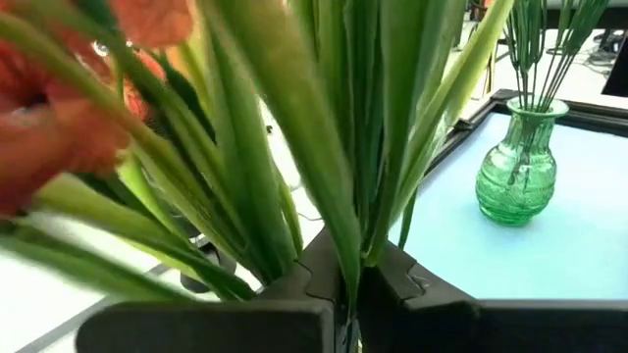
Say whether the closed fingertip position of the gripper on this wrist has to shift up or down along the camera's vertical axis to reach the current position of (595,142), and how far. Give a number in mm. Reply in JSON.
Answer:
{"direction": "up", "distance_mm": 74}

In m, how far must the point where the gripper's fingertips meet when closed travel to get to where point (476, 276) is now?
0.253

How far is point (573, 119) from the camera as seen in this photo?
521 mm

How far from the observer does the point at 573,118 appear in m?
0.521

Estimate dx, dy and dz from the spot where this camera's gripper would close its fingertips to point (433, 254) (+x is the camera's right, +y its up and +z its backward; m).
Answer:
(0.112, -0.059, -0.222)

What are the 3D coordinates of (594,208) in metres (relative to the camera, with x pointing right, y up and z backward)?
(0.318, -0.033, -0.361)

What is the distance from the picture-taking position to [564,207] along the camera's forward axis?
36.7 centimetres

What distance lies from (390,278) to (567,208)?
1.335 feet

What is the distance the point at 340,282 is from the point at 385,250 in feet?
0.057

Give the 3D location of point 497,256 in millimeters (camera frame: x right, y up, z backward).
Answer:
(183, -78, -321)

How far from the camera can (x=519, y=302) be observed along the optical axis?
0.037m

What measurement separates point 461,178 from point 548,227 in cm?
11.7

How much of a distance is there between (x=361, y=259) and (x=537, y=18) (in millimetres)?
277

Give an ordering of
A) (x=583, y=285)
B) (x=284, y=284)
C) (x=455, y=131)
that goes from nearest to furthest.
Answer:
(x=284, y=284) → (x=583, y=285) → (x=455, y=131)

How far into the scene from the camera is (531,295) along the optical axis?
0.282 m

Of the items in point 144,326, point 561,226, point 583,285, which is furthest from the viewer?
point 561,226

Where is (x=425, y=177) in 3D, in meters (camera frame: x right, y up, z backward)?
(0.152, 0.002, -0.444)

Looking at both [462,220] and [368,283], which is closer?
[368,283]

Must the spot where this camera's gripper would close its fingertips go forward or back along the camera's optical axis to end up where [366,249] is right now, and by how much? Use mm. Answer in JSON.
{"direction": "back", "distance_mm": 29}

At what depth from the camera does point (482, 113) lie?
56.6 cm

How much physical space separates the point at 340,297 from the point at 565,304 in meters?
0.039

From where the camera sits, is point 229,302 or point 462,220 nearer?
point 229,302

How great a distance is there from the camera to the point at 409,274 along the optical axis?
69 mm

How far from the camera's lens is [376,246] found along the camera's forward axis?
0.085 meters

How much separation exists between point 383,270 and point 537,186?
32.7cm

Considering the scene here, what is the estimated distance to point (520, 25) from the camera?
0.835 ft

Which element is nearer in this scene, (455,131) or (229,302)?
(229,302)
